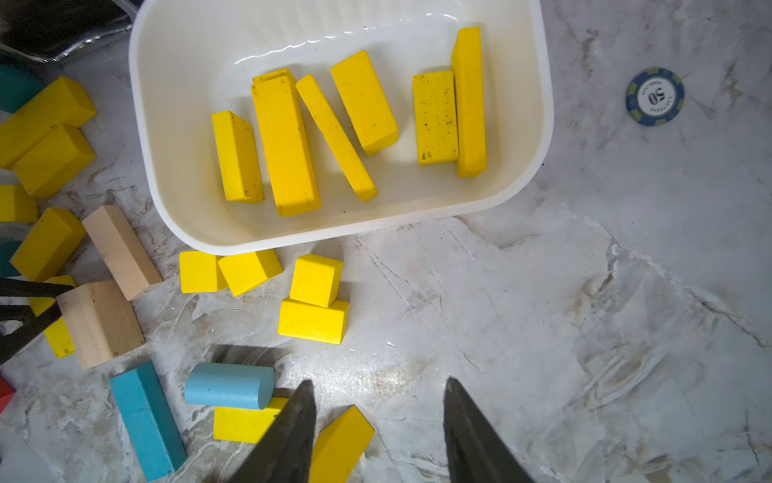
<question>If a wipe transition reveals the image starting from the left edge, is the gripper revealed after or before the poker chip at 654,95?</question>
<answer>before</answer>
<question>If this photo were placed immediately to the right of another photo, would the poker chip at 654,95 be closer to the join than to this photo's outer edge?</question>
<answer>no</answer>
